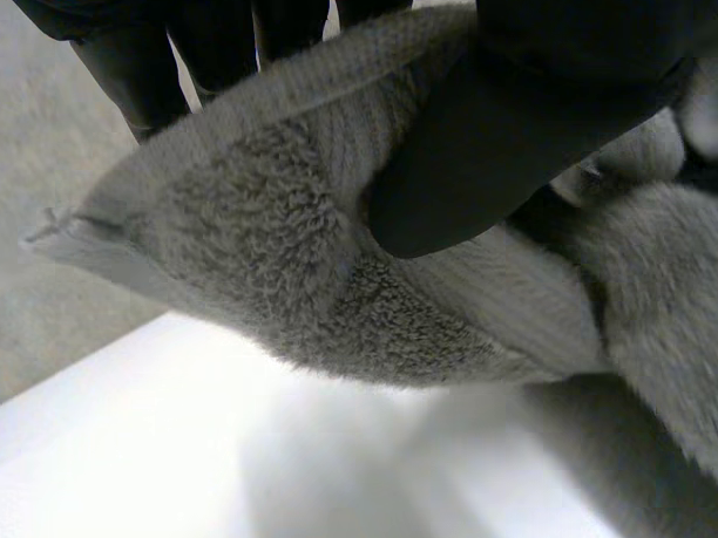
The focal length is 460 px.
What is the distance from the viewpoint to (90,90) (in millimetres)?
495

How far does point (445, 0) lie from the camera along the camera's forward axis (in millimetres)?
626

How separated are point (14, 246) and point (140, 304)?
14.6 cm

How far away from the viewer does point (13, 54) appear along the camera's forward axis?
46.1 centimetres

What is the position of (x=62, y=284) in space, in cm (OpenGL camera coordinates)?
(-34.7, -1.8, -53.3)

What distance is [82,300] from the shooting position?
546 mm

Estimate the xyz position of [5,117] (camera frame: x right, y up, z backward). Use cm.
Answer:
(-36.8, 15.7, -47.2)

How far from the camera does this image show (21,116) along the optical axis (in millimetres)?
477

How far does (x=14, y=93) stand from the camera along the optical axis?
469mm

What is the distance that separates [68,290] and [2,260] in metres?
0.071

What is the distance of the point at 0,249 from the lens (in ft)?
1.640

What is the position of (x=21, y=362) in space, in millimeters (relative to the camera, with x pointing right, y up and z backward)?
(-398, -111, -537)

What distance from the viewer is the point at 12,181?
0.488 meters

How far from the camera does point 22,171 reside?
490 mm
